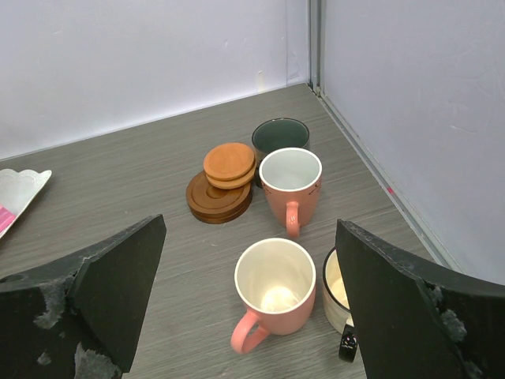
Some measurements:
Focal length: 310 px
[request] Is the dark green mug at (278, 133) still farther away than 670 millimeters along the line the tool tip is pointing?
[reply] No
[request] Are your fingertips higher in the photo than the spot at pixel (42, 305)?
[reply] Yes
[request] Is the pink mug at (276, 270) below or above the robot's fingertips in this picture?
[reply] Below
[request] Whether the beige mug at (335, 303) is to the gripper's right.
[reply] Yes
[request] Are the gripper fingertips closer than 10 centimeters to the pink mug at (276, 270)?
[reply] No
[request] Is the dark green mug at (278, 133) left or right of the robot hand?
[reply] Right
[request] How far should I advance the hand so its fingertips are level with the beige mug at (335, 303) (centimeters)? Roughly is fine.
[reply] 3 centimeters
